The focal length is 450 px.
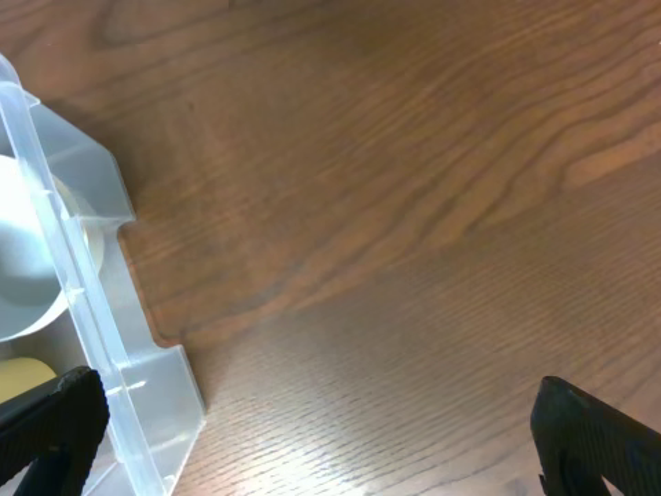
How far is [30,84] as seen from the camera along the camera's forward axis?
1.122 ft

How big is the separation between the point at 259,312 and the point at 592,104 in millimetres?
292

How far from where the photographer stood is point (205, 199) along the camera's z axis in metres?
0.340

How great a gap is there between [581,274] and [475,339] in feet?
0.298

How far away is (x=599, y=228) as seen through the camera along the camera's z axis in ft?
1.097

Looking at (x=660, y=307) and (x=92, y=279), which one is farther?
(x=660, y=307)

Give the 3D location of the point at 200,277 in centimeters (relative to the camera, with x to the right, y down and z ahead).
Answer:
(-10.0, 2.3, 34.0)

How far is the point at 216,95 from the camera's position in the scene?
340 millimetres

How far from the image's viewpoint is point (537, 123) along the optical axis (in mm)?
335

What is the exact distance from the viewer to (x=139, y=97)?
1.118 ft

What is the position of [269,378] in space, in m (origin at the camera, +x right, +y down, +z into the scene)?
(-0.047, 0.099, 0.338)

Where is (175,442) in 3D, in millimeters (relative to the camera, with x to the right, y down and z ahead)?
(-97, 121, 274)

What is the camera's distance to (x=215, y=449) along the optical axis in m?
0.339

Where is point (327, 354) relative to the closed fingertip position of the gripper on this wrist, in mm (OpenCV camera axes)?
(1, 46, 243)

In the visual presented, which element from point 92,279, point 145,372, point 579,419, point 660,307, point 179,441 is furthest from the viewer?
point 660,307

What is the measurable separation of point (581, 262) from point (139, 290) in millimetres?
333

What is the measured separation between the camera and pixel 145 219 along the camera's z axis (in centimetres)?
34.0

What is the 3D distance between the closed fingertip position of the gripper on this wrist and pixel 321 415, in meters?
0.260

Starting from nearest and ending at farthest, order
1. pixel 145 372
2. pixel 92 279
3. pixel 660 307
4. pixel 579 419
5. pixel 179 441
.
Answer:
1. pixel 579 419
2. pixel 92 279
3. pixel 145 372
4. pixel 179 441
5. pixel 660 307

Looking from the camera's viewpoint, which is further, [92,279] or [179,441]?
[179,441]

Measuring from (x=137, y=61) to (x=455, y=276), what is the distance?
29.5cm

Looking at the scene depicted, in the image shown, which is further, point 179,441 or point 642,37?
point 642,37

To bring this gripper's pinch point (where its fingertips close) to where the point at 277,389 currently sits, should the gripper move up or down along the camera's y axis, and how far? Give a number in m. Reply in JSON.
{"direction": "down", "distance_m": 0.073}

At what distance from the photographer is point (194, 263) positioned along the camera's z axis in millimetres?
340

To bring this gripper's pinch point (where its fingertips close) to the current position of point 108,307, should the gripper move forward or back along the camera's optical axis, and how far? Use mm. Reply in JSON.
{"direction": "forward", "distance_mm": 131}

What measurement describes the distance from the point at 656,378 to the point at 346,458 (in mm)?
235

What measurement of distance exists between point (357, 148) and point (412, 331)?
0.143 meters
